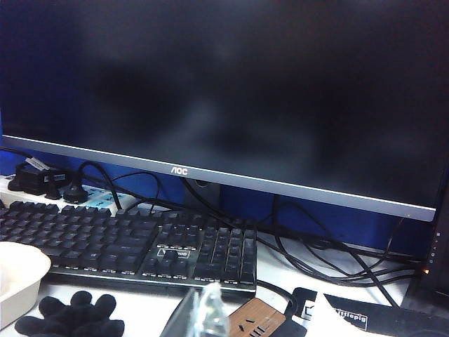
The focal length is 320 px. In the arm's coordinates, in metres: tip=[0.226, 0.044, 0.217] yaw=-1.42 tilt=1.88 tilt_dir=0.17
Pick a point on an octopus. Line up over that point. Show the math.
Octopus: pixel (71, 317)
Spot straight below the gripper: below the picture
Gap right in the picture ≈ -0.125 m
Gap up in the picture ≈ 0.164 m
Picture right, in the arm's axes = (cos(yaw), sin(yaw)) = (cos(-1.42), sin(-1.42)) = (0.150, -0.989)
Picture up, in the arm's axes = (-sin(yaw), cos(yaw)) = (0.989, 0.150)
Move = gap right × picture right + gap up × picture up = -0.125 × (0.150, -0.989) + 0.164 × (0.989, 0.150) = (0.143, 0.148) m
New position = tip + move = (0.226, 0.044) + (0.143, 0.148) = (0.369, 0.192) m
Length of the move = √(0.143² + 0.148²) = 0.206 m
Lined up before the move (within 0.02 m)? 0.206 ≥ 0.02, so no
